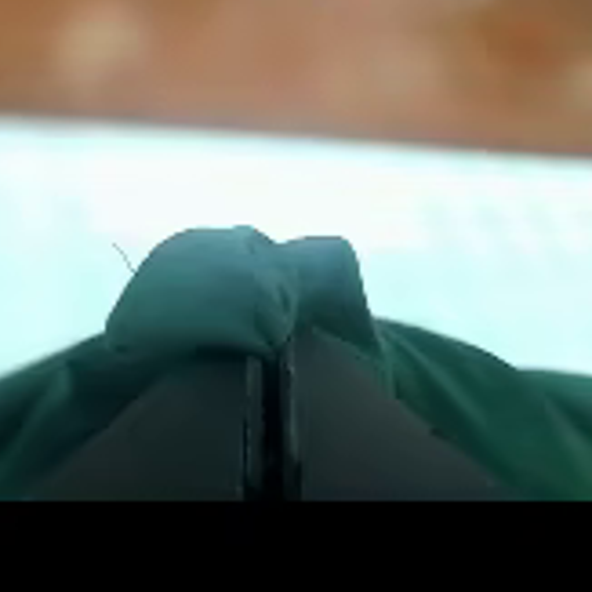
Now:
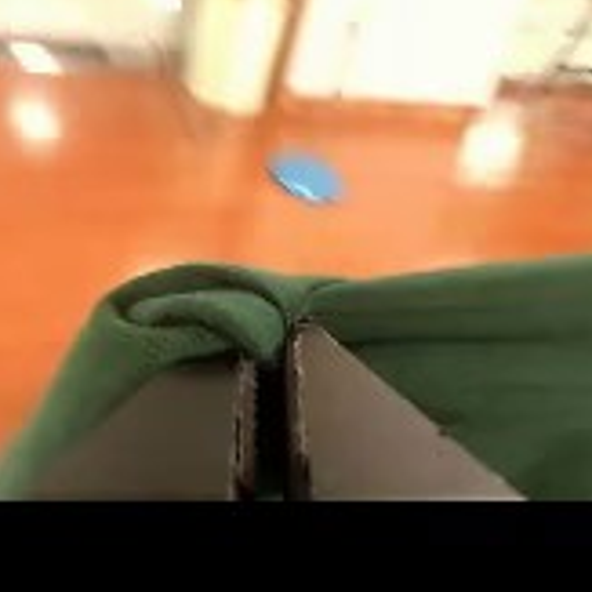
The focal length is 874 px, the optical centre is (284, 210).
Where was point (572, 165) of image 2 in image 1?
out of view
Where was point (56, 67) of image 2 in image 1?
out of view
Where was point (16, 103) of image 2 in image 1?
out of view
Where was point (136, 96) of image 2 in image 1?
out of view
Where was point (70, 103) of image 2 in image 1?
out of view
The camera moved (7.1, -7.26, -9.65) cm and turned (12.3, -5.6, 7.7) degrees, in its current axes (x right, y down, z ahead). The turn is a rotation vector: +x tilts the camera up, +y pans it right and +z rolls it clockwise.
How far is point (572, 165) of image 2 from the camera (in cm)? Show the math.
Match in image 1: out of view, so can't triangulate
Depth ≈ 167.5 cm
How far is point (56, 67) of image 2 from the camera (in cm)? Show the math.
Match in image 1: out of view, so can't triangulate
Depth ≈ 146.2 cm
